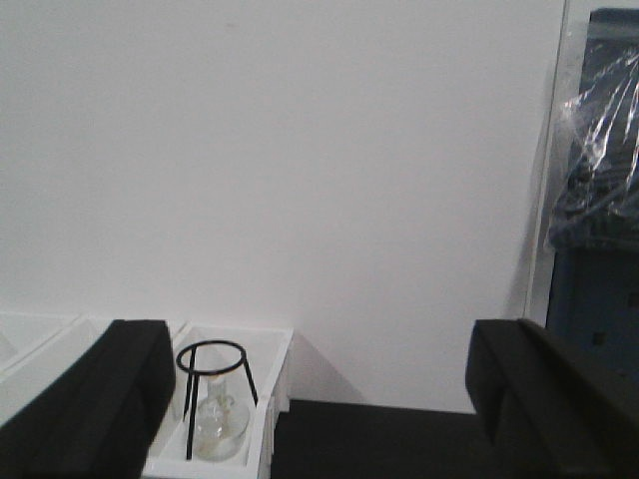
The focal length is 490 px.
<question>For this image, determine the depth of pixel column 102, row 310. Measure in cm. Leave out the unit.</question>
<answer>73.0</answer>
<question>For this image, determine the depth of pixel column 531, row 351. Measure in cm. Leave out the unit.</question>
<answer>10.1</answer>
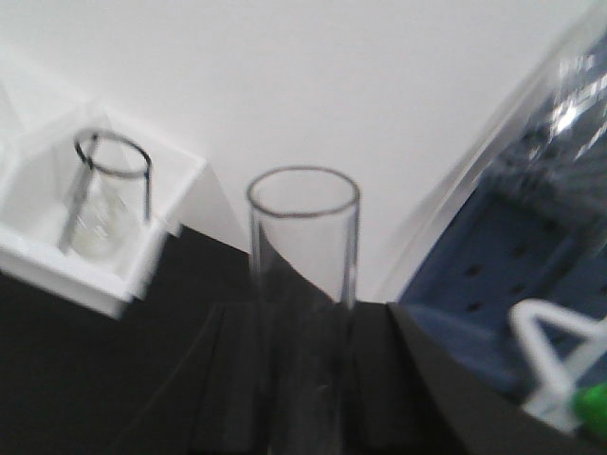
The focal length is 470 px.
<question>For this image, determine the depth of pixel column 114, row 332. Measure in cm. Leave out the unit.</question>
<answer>50.2</answer>
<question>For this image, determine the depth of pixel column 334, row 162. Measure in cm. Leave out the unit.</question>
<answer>63.6</answer>
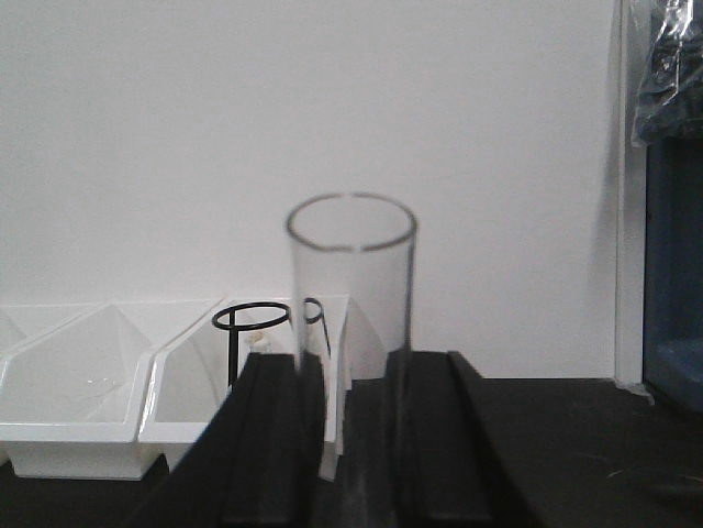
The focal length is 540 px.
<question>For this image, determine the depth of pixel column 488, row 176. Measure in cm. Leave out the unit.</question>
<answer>61.9</answer>
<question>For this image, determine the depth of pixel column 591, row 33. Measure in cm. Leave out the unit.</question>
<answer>58.2</answer>
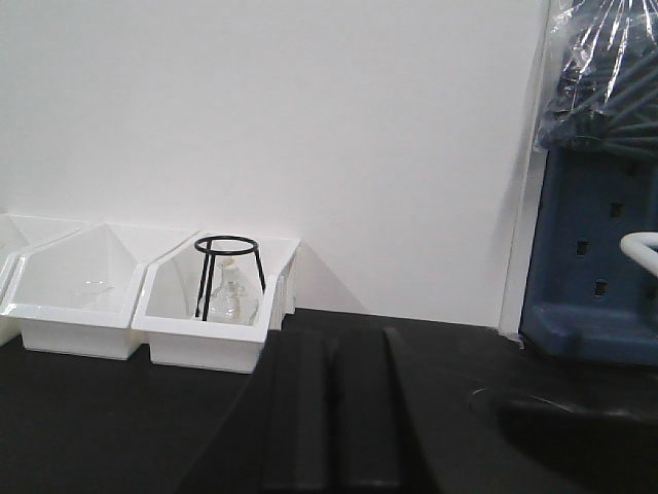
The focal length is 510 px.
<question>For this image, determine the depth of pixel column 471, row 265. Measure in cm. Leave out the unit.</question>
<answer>75.5</answer>
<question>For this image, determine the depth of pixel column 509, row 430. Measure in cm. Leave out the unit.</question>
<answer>52.9</answer>
